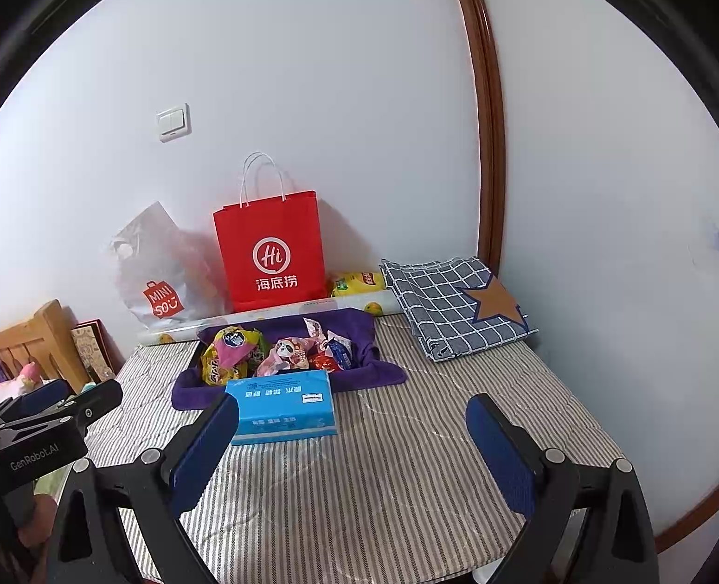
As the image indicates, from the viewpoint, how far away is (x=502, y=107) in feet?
1.866

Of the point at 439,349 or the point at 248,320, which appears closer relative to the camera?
the point at 439,349

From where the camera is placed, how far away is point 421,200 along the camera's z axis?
0.719 meters

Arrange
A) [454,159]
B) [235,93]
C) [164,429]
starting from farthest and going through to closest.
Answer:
1. [454,159]
2. [235,93]
3. [164,429]

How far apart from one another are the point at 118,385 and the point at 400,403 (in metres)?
0.370

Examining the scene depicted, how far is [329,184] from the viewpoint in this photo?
66.5 centimetres

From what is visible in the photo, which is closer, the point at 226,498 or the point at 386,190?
the point at 226,498

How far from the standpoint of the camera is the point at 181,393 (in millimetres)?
385

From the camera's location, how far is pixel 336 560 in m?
0.194

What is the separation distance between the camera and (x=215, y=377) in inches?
16.48

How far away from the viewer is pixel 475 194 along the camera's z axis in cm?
73.2

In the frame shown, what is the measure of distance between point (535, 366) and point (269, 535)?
507mm

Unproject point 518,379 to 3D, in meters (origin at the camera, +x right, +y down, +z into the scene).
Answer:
(0.279, 0.146, 0.426)

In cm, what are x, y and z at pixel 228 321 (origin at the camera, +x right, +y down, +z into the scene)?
(-28.8, 6.1, 58.2)

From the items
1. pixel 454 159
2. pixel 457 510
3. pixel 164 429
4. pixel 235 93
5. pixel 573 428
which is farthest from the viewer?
pixel 454 159

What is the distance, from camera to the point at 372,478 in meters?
0.292

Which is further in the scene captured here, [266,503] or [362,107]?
[362,107]

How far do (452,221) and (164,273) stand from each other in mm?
743

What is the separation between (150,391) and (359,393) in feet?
1.356

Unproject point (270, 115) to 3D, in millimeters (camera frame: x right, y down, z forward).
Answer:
(-205, -424, 562)

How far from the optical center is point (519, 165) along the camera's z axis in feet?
1.904

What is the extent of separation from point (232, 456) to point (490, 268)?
790mm

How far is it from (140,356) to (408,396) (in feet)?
2.027
